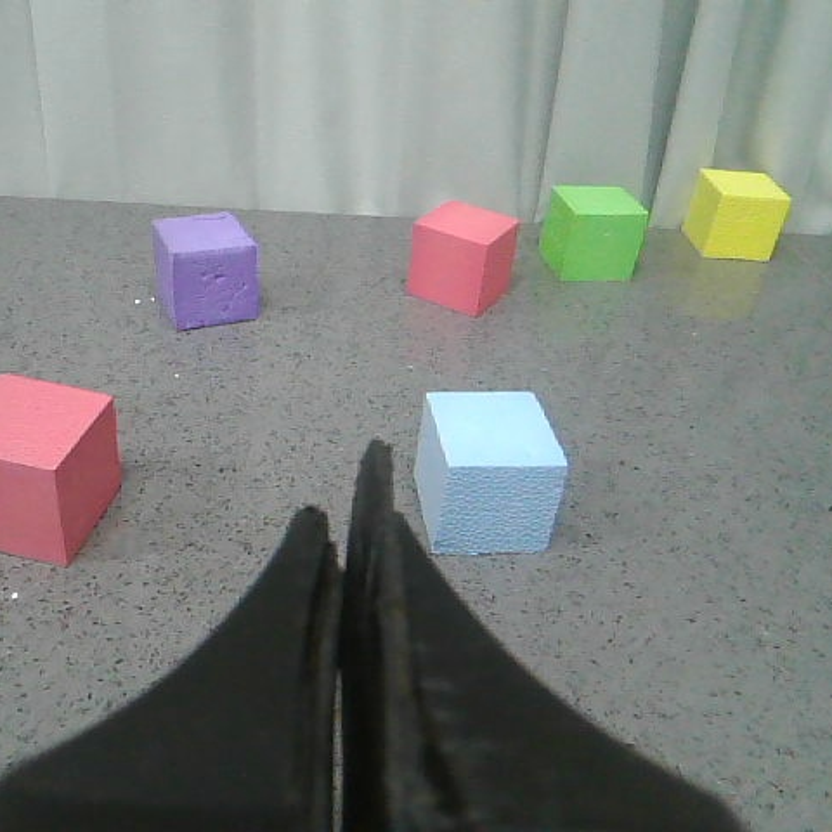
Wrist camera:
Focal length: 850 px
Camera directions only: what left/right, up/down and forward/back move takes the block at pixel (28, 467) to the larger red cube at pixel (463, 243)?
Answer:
220 millimeters right, 136 millimeters up, 236 millimeters forward.
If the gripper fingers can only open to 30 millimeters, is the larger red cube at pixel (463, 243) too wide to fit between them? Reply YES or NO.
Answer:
YES.
